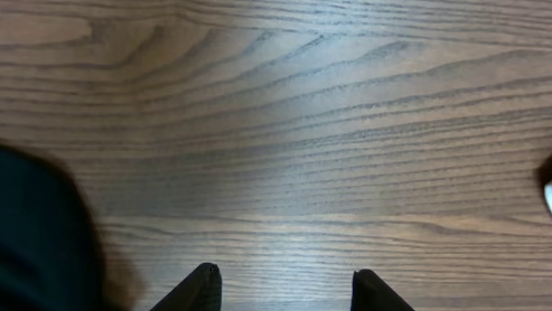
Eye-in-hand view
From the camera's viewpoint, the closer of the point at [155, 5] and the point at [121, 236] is the point at [155, 5].
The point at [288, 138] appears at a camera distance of 0.23 m.
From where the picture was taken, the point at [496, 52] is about 0.23 m away.
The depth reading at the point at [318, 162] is 0.24 m.
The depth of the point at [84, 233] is 0.24 m.
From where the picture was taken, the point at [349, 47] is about 0.22 m away.
